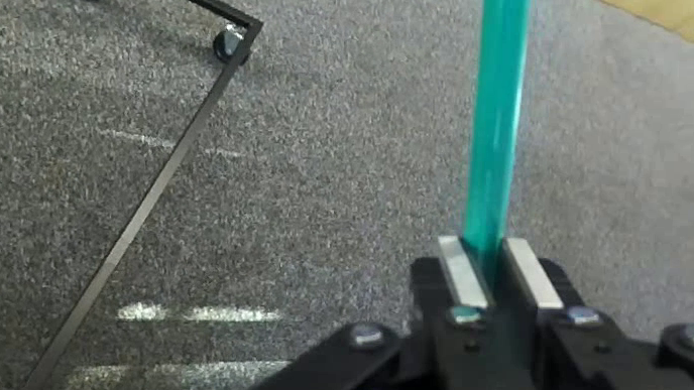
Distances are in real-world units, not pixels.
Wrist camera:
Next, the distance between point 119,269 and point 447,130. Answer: roughly 1315 mm
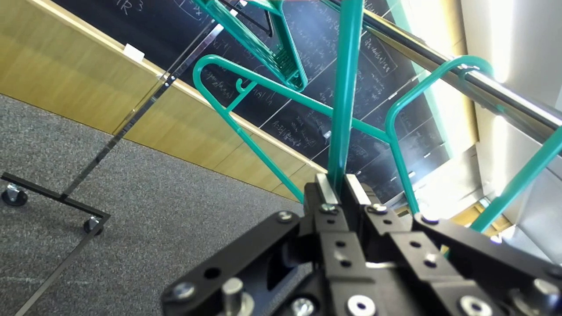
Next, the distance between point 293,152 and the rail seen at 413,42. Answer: roughly 3124 mm
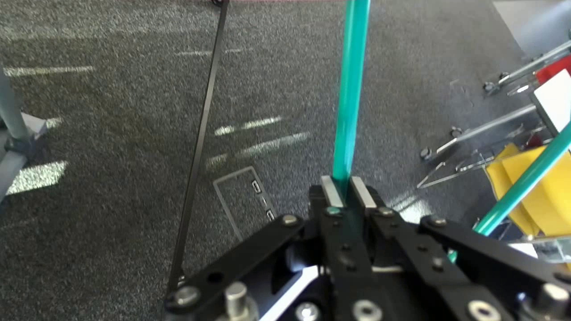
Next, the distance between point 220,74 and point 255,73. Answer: roughly 205 mm
